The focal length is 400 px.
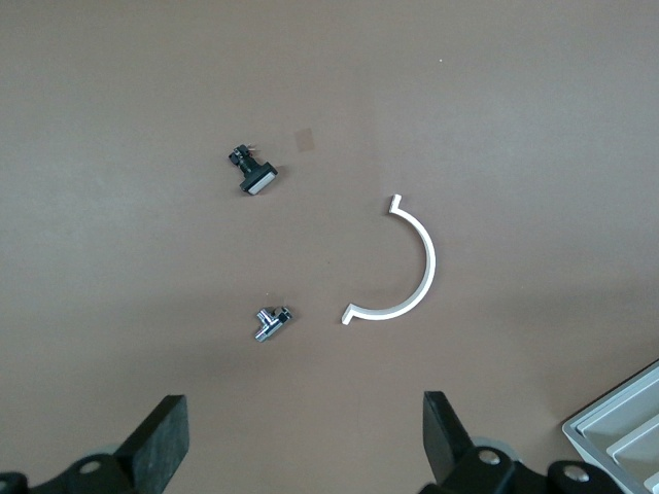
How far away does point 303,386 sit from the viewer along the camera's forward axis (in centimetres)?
58.3

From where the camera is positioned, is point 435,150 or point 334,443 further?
point 334,443

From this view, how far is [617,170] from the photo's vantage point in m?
0.551

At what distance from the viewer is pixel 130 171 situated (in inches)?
22.01

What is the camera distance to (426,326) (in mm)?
574

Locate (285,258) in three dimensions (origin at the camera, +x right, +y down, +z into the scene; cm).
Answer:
(-6.7, 1.0, 56.7)

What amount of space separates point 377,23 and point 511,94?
20.7 centimetres

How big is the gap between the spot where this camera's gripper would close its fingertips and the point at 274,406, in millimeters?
460

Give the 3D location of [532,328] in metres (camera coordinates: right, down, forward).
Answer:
(0.289, 0.111, 0.572)

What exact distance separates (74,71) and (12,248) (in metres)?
0.267

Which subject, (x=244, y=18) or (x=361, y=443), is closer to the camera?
(x=244, y=18)

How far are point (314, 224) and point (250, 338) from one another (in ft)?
0.618

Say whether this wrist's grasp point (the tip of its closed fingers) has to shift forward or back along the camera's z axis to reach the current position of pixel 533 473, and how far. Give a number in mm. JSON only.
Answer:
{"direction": "back", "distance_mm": 59}

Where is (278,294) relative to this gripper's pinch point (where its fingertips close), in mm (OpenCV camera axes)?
(-67, 0, 408)

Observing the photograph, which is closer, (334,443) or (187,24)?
(187,24)

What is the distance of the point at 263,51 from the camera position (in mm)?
543

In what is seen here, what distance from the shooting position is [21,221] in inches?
22.31

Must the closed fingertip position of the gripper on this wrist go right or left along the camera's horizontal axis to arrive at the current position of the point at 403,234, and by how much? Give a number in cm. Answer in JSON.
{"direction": "right", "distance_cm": 10.9}

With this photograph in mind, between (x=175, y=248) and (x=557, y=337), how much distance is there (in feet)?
1.850

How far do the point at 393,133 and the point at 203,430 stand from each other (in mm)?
514

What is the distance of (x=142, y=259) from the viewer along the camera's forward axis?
0.570 metres

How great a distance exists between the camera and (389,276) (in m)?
0.568

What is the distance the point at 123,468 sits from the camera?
11.0 centimetres

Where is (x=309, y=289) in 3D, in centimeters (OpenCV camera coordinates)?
(-3.3, 5.4, 57.1)

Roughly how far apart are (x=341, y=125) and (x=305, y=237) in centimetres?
16.3
